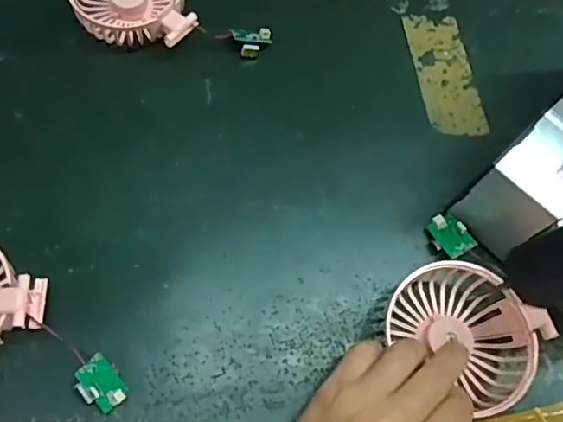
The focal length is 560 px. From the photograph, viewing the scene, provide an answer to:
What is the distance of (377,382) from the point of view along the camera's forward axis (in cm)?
30.4

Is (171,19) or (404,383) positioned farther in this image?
(171,19)

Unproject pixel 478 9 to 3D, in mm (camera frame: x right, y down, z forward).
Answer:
(163, -168, 472)

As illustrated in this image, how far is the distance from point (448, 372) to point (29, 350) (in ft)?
0.806

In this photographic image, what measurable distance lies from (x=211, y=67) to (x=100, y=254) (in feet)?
0.545

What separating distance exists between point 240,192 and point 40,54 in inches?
7.55

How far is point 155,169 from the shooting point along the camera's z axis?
393 mm

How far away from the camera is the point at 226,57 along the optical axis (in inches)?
17.03

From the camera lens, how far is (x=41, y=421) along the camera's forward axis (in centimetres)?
32.9

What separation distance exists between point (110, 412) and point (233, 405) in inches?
2.89

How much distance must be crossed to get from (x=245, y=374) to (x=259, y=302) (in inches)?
1.83

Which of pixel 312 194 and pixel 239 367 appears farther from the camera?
pixel 312 194

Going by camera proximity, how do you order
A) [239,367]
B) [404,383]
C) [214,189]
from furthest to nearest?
[214,189] > [239,367] > [404,383]

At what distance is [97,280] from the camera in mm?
362

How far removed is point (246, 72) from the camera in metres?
0.428

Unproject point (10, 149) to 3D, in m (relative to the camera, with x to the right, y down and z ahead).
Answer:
(-0.193, -0.044, 0.388)

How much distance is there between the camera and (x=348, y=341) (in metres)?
0.368

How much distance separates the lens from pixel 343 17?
0.457 metres

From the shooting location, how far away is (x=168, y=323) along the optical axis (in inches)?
14.14

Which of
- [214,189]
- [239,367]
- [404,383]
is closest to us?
[404,383]

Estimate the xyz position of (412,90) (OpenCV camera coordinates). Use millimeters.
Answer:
(102, -94, 440)

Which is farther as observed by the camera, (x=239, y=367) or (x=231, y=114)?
(x=231, y=114)

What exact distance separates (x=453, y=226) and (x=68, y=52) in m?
0.312
